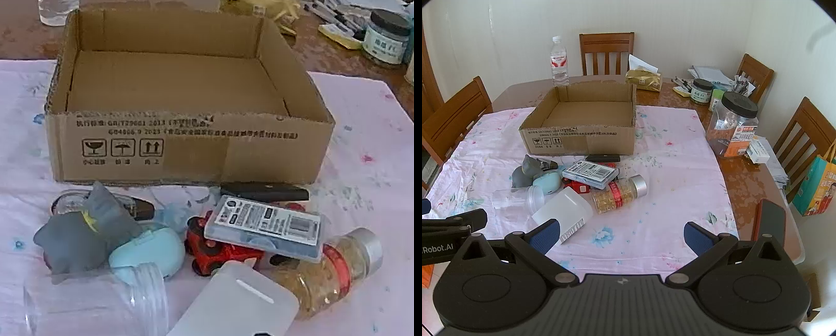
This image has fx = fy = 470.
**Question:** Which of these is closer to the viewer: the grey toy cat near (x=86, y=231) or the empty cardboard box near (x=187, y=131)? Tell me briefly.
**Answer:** Closer: the grey toy cat

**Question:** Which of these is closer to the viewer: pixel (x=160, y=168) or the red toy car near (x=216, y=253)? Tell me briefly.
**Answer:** Closer: the red toy car near (x=216, y=253)

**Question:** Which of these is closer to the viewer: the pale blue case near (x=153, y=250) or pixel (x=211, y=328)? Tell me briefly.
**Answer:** Closer: pixel (x=211, y=328)

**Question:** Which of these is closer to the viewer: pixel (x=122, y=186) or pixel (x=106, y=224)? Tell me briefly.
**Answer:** Closer: pixel (x=106, y=224)

